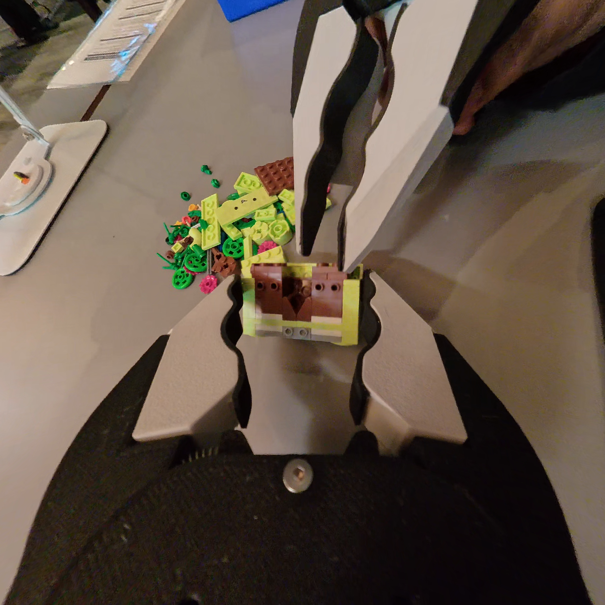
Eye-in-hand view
Q1. The point at <305, 215> vs the point at <130, 388>: is the first one nearer the camera?
A1. no

Q2. What distance separates the point at <137, 501> from the camera? (Unit: millimeters) Tell me briefly.
A2. 47 mm or so.

Q3. Give me the range from the camera to the point at <277, 134>. (Unit: millimeters) Tell me briefly.
A3. 235 mm or so.

Q4. How far is the point at <37, 351> from where the picture was taken? (Unit: millimeters) Tell me briefly.
A4. Roughly 226 mm from the viewpoint.

Q5. what depth is the point at <399, 126> at
(Unit: millimeters) Tell me briefly.
A5. That's 89 mm.

Q6. Depth to the point at <524, 218>, please. (Unit: millimeters) Tell me briefly.
A6. Approximately 150 mm.

Q7. How far would I have to move to get from the point at <137, 501> to the point at <277, 134> in a straight line? (Unit: millimeters) Tell me briefly.
A7. Looks like 269 mm.

